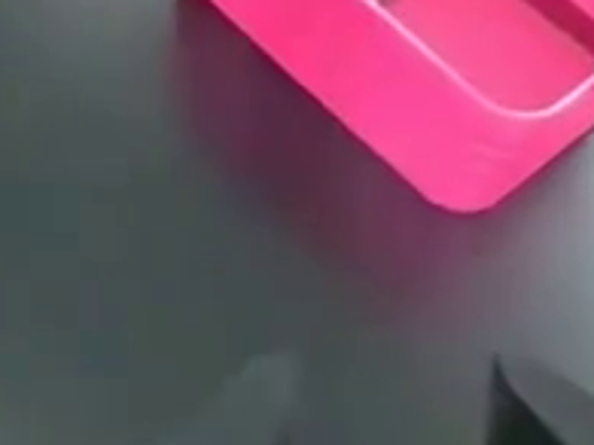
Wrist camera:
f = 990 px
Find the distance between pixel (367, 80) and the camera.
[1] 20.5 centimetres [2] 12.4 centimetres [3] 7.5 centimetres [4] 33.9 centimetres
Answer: [4] 33.9 centimetres
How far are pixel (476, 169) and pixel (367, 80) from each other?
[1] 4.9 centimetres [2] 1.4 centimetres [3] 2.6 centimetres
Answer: [1] 4.9 centimetres
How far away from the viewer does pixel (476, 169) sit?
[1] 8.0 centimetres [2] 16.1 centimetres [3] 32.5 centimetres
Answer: [3] 32.5 centimetres
